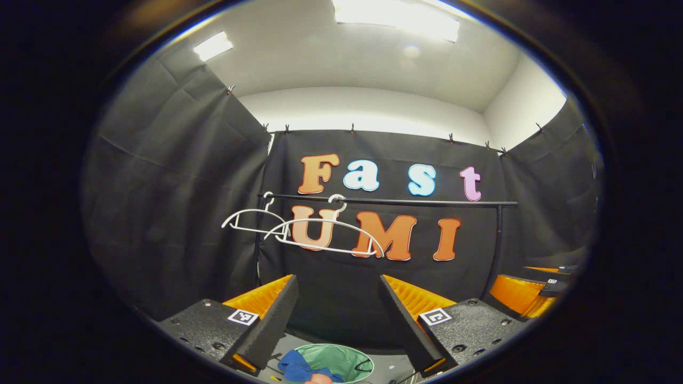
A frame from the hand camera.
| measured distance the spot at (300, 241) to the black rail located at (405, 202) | 0.81 m |
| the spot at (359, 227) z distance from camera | 1.00 m |
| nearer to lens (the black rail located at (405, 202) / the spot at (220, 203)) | the black rail located at (405, 202) |
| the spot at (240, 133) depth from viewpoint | 0.89 m |
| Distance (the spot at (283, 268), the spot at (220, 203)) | 0.64 m |
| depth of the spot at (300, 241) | 1.04 m |
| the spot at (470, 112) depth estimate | 1.68 m |
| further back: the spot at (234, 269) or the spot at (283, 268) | the spot at (283, 268) |
